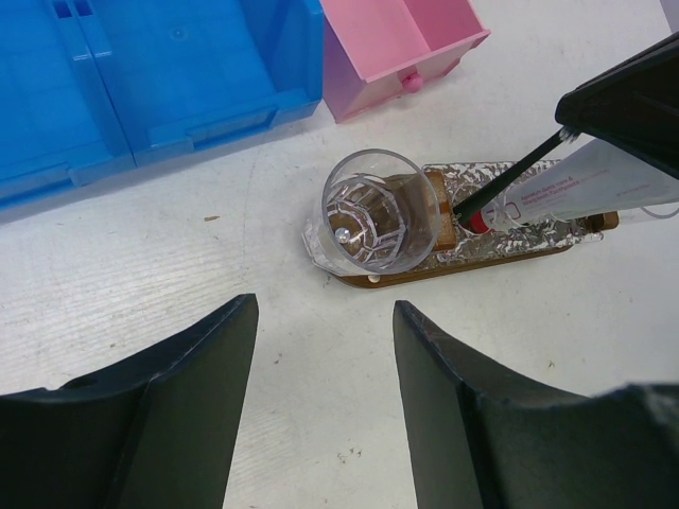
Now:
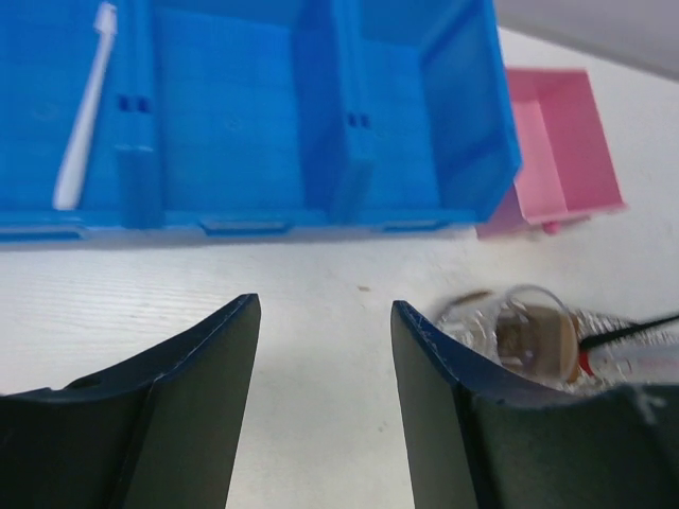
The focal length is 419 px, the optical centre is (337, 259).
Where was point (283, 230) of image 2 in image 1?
[69, 181]
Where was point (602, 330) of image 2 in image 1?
[479, 178]
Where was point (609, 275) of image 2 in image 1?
[502, 120]
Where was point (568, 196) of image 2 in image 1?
[431, 44]
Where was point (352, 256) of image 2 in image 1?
[186, 185]
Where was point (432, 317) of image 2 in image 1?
[304, 225]
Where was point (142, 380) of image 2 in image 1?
on the gripper
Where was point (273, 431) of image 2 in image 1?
hidden
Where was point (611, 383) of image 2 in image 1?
[504, 233]
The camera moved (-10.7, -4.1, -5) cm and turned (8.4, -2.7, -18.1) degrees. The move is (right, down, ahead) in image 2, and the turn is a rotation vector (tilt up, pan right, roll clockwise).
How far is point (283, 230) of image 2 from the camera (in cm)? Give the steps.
Match in image 1: (69, 181)
Lens distortion: small
Without the rotation = (69, 181) rotated by (-8.4, 2.7, 18.1) degrees = (129, 172)
Shift in x = 129 - 283 = -154 px
Pixels from centre = 129 - 337 = -208 px
Depth = (focal length * move right - pixels from centre * move ahead) / shift = (419 * (-10.7) - (-208) * (-5)) / (-154) = (-4483.3 - 1040) / (-154) = -5523.3 / (-154) = 35.9 cm
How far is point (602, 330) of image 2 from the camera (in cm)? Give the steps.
Match in image 1: (479, 178)
Lens distortion: small
Without the rotation = (479, 178) rotated by (-8.4, 2.7, 18.1) degrees = (508, 290)
Shift in x = 508 - 602 = -94 px
Pixels from centre = 508 - 337 = 171 px
Depth = (focal length * move right - pixels from centre * move ahead) / shift = (419 * (-10.7) - 171 * (-5)) / (-94) = (-4483.3 - (-855)) / (-94) = -3628.3 / (-94) = 38.6 cm
